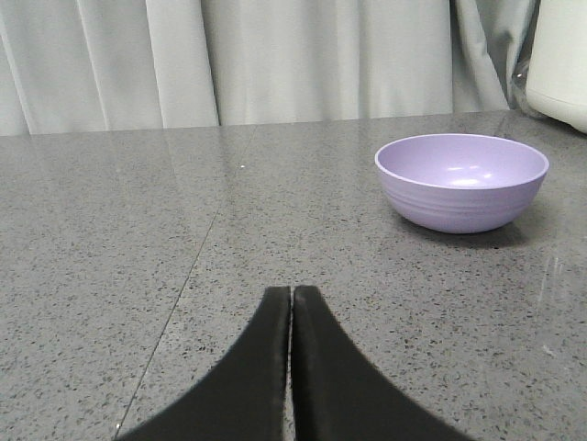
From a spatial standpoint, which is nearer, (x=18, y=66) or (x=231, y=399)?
(x=231, y=399)

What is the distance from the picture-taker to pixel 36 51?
0.73 m

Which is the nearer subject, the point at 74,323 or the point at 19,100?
the point at 74,323

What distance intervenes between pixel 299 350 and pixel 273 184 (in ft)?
1.34

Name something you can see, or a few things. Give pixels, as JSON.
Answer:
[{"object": "bowl", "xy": [461, 183]}]

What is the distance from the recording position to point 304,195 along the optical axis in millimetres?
465

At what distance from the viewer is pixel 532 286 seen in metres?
0.31

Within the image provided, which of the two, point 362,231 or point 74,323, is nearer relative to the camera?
point 74,323

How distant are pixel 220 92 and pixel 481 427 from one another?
638 mm

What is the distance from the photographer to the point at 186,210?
44.8cm

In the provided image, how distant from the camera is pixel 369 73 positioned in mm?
722

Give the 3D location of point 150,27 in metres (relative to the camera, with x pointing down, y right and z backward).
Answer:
(-0.273, -0.219, -0.705)

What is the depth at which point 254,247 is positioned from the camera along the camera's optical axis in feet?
1.24

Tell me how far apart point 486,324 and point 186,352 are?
183mm

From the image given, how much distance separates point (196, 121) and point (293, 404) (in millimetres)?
698

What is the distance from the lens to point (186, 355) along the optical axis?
0.27 metres

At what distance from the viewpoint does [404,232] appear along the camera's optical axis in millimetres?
383

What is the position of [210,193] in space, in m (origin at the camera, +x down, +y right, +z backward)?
(-0.012, -0.088, -0.484)
